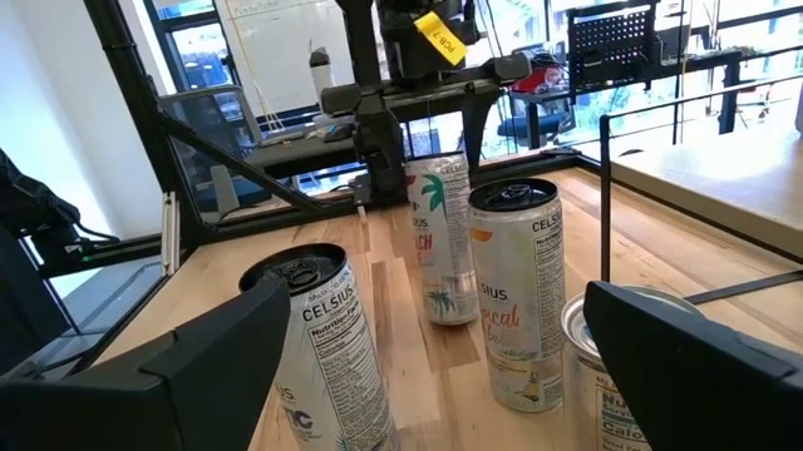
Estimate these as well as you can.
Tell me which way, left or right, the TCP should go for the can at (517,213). Right
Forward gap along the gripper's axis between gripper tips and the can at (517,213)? About 12.0 centimetres
